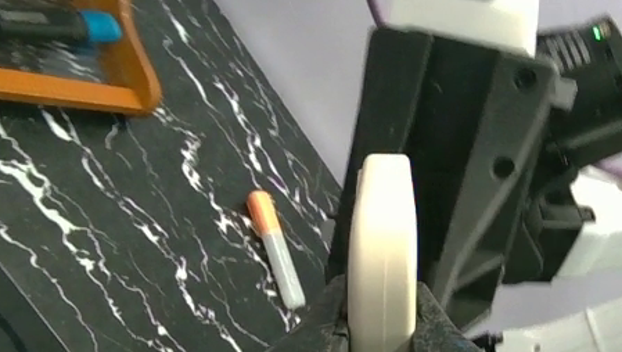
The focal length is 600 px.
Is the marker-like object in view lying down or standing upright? It is lying down on its side.
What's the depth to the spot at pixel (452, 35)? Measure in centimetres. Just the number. 23.3
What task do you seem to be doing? Possibly picking up a marker-like object
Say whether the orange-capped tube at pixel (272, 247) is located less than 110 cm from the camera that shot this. yes
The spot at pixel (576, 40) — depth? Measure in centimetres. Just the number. 28.0
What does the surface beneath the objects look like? It is a dark, marble-patterned surface with white veins.
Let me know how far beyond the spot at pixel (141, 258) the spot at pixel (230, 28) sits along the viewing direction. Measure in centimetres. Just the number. 30.4
